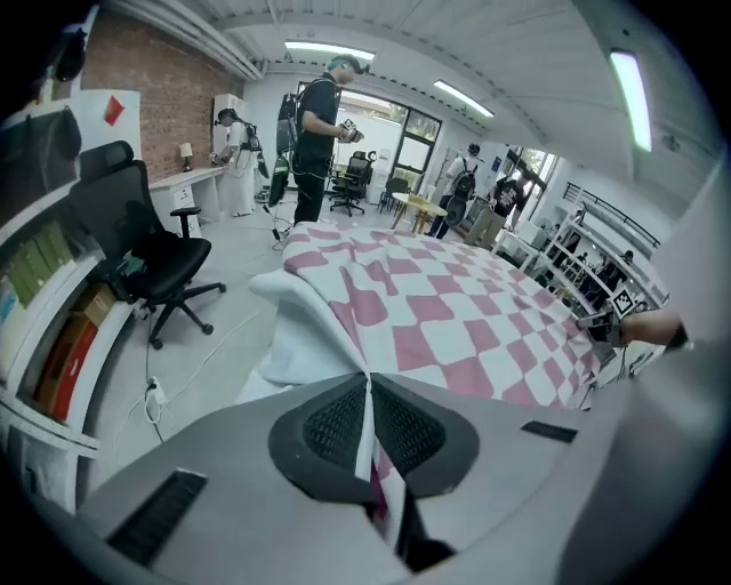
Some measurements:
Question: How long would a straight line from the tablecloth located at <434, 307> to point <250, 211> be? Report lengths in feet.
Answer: 11.2

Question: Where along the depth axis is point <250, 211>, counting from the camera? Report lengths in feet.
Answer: 8.4

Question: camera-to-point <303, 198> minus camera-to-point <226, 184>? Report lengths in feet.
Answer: -2.4

